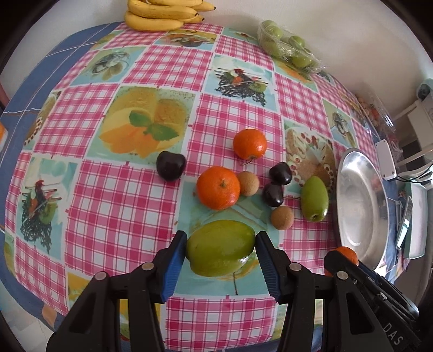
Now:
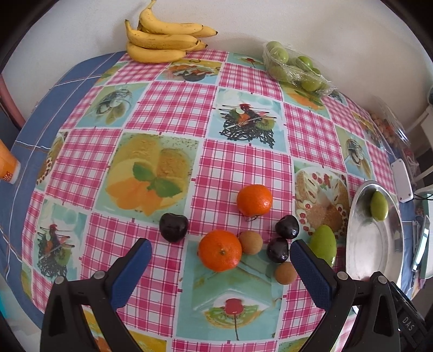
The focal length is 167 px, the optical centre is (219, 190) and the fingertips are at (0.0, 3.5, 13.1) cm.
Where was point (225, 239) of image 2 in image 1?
[224, 173]
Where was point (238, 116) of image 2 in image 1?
[232, 77]
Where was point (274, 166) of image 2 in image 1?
[266, 121]
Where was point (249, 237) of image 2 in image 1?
[247, 175]
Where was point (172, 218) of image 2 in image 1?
[170, 156]
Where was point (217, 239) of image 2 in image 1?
[216, 172]
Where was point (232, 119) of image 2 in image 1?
[226, 79]
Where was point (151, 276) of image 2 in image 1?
[144, 221]
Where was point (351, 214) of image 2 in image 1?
[338, 175]
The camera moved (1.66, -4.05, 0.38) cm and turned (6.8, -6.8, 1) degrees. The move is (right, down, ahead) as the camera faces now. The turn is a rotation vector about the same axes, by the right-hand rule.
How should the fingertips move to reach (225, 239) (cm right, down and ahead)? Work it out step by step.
Match in image 1: (224, 173)
Lens distortion: small
Corrected for the turn = (224, 173) rotated by (-6.8, 6.8, -1) degrees = (244, 193)
Disparity in y = 193 - 239 = -46 px
Pixels from centre = 193 - 190 = 3 px
Depth = (focal length * move down - pixels from centre * move ahead) / disparity = (167 * (-4.05) - 3 * 0.38) / (-46) = (-676.35 - 1.14) / (-46) = -677.49 / (-46) = 14.7 cm
Right of the camera = (x - centre x) * depth / focal length = (225 - 219) * 14.7 / 167 = 0.5 cm
Down from the camera = (y - centre y) * depth / focal length = (239 - 190) * 14.7 / 167 = 4.3 cm
From the fingertips = (right, down, depth) - fingertips = (0.5, 4.3, 14.7) - (0.0, 3.5, 13.1) = (0.5, 0.8, 1.6) cm
Is that point where the fingertips would close? maybe
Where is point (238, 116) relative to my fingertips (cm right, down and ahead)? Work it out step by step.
Match in image 1: (232, 77)
Lens distortion: too large to triangulate
Depth by eye: about 23.3 cm
Right of the camera: about 2.9 cm
Down from the camera: about -11.3 cm
From the fingertips = (right, down, depth) - fingertips = (2.9, -11.3, 23.3) - (0.0, 3.5, 13.1) = (2.9, -14.8, 10.2) cm
Is that point where the fingertips would close? no
